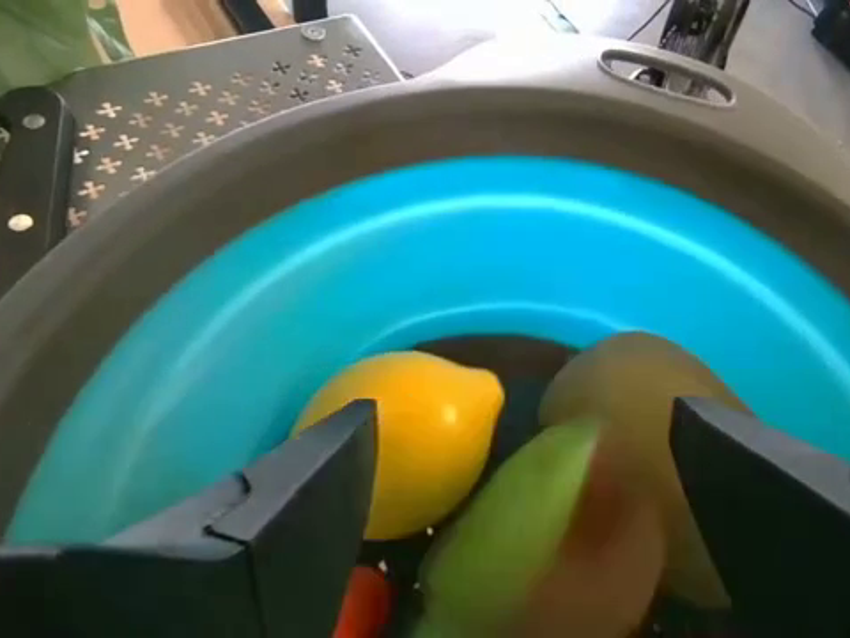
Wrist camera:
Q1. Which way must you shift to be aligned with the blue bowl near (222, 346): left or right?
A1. Left, judging by the image.

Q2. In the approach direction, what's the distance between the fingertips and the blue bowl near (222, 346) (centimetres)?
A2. Still 1.2cm.

